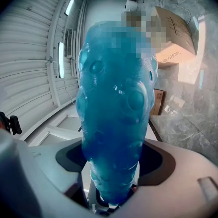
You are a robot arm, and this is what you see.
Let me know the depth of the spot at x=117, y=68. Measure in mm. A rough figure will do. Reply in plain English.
The depth is 42 mm.
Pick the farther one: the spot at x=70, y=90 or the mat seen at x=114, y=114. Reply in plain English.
The spot at x=70, y=90 is more distant.
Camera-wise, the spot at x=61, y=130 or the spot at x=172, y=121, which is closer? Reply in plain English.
The spot at x=172, y=121, it seems.
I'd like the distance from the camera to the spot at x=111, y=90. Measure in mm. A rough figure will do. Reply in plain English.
Roughly 45 mm.
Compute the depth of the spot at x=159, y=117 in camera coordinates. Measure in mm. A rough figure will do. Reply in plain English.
That's 1030 mm.
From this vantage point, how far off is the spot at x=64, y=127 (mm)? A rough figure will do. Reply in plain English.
Maybe 1605 mm.
